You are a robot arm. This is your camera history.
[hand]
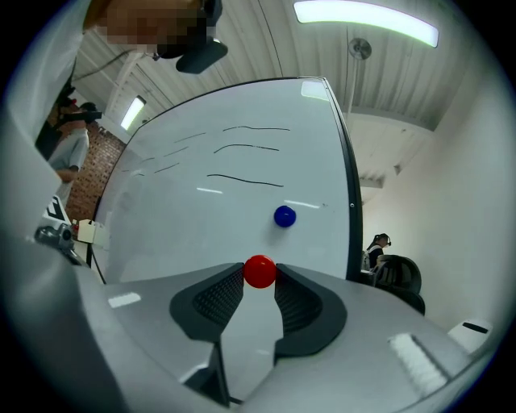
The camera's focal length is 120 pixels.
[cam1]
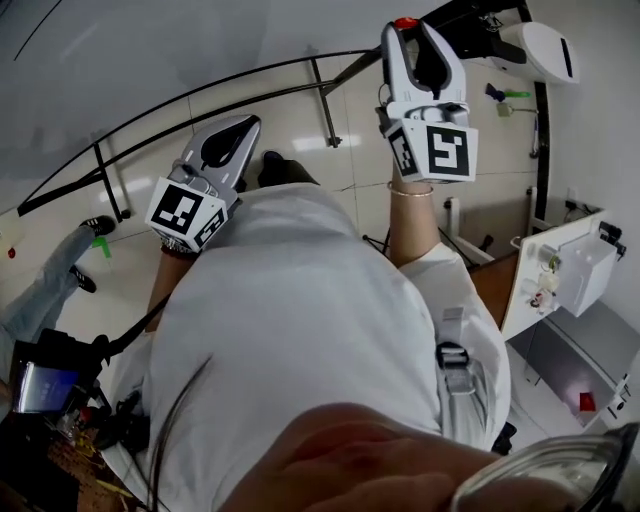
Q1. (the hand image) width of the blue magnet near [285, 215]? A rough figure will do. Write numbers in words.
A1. Three centimetres

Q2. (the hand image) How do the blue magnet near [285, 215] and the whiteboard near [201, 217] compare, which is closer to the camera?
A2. The blue magnet

